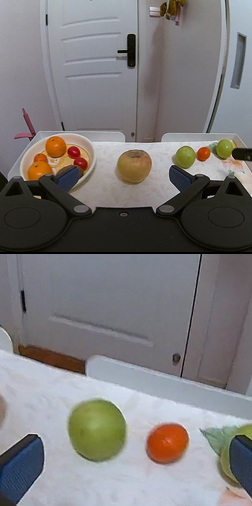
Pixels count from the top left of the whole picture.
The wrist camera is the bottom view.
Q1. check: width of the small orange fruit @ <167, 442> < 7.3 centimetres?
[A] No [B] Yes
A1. B

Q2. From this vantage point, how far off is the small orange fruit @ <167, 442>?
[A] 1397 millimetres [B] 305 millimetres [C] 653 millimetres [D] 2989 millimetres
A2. B

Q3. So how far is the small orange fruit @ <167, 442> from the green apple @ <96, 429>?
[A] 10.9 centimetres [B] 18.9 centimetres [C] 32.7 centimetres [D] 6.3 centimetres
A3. D

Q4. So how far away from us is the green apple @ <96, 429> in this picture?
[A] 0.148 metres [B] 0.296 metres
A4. B

